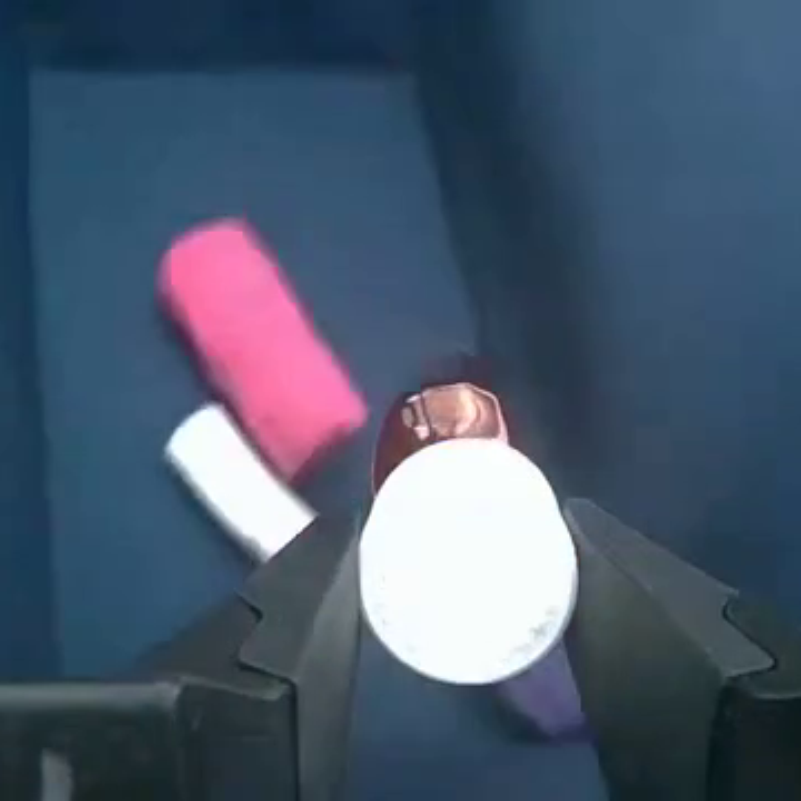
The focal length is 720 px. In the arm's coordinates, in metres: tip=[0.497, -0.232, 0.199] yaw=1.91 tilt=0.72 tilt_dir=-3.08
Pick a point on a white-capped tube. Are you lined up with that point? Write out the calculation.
White-capped tube: pixel (468, 559)
Where the gripper would land if lowered straight down: (457, 525)
Offset right in the image ~ -0.006 m
Offset up in the image ~ -0.007 m
Image right, in the arm's axes = (cos(yaw), sin(yaw)) = (cos(1.91), sin(1.91)) = (-0.333, 0.943)
Image up, in the arm's axes = (-sin(yaw), cos(yaw)) = (-0.943, -0.333)
Move = offset right * image right + offset up * image up = -0.006 * (-0.333, 0.943) + (-0.007) * (-0.943, -0.333) = (0.009, -0.003) m
Goal = tip + move = (0.497, -0.232) + (0.009, -0.003) = (0.506, -0.235) m
Distance to move = sqrt(0.009**2 + (-0.003)**2) = 0.009 m
Lined up (within 0.02 m)? 0.009 < 0.02, so yes
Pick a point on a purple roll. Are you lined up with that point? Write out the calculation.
Purple roll: pixel (541, 695)
Where the gripper would land if lowered straight down: (457, 525)
Offset right in the image ~ 0.081 m
Offset up in the image ~ -0.033 m
Image right, in the arm's axes = (cos(yaw), sin(yaw)) = (cos(1.91), sin(1.91)) = (-0.333, 0.943)
Image up, in the arm's axes = (-sin(yaw), cos(yaw)) = (-0.943, -0.333)
Move = offset right * image right + offset up * image up = 0.081 * (-0.333, 0.943) + (-0.033) * (-0.943, -0.333) = (0.004, 0.087) m
Goal = tip + move = (0.497, -0.232) + (0.004, 0.087) = (0.501, -0.145) m
Distance to move = sqrt(0.004**2 + 0.087**2) = 0.087 m
Lined up (within 0.02 m)? 0.087 >= 0.02, so no
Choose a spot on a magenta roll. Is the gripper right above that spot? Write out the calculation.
Magenta roll: pixel (256, 343)
Where the gripper would land if lowered straight down: (457, 525)
Offset right in the image ~ -0.025 m
Offset up in the image ~ 0.095 m
Image right, in the arm's axes = (cos(yaw), sin(yaw)) = (cos(1.91), sin(1.91)) = (-0.333, 0.943)
Image up, in the arm's axes = (-sin(yaw), cos(yaw)) = (-0.943, -0.333)
Move = offset right * image right + offset up * image up = -0.025 * (-0.333, 0.943) + 0.095 * (-0.943, -0.333) = (-0.081, -0.055) m
Goal = tip + move = (0.497, -0.232) + (-0.081, -0.055) = (0.416, -0.287) m
Distance to move = sqrt((-0.081)**2 + (-0.055)**2) = 0.098 m
Lined up (within 0.02 m)? 0.098 >= 0.02, so no
